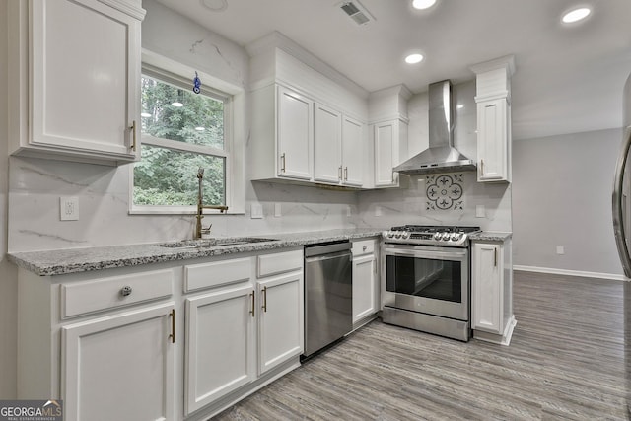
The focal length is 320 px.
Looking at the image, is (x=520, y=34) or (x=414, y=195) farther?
(x=414, y=195)

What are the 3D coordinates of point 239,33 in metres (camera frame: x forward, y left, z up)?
(2.55, 0.61, 1.43)

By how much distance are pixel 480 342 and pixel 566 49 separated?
2.72 meters

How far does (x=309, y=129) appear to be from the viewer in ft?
9.84

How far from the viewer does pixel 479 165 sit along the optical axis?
10.4ft

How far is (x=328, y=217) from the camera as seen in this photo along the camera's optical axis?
375 centimetres

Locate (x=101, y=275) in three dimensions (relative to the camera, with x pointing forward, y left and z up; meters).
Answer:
(1.32, 0.89, -0.27)

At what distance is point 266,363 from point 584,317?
139 inches

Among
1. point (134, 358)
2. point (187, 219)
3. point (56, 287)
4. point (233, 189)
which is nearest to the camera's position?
point (56, 287)

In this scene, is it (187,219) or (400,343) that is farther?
(400,343)

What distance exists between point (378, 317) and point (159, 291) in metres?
2.52

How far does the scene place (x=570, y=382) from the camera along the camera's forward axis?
7.07ft

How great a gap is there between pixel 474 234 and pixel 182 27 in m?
2.98

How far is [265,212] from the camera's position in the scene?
9.63 feet

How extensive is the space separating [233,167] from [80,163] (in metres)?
1.17

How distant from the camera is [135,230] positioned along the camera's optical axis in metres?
2.03

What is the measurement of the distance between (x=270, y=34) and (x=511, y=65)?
7.57 feet

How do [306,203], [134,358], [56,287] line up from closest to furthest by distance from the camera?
[56,287] → [134,358] → [306,203]

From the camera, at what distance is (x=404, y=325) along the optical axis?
3152mm

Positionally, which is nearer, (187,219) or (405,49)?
(187,219)

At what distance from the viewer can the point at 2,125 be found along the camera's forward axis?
5.15ft

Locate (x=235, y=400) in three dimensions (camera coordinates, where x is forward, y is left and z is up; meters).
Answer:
(1.92, 0.49, -1.15)

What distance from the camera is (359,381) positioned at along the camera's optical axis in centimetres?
216
